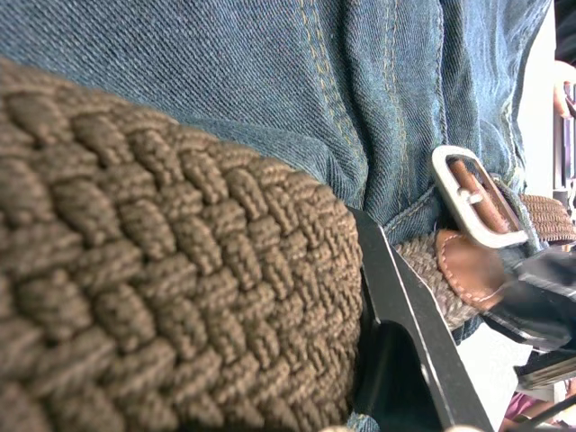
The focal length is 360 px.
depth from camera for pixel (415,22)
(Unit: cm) 13.5 cm
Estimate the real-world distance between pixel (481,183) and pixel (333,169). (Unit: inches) 2.9 in
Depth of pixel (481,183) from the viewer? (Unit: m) 0.138 m
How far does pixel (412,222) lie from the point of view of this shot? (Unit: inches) 4.6 in
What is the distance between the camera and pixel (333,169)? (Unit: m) 0.100 m
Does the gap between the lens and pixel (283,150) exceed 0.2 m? No
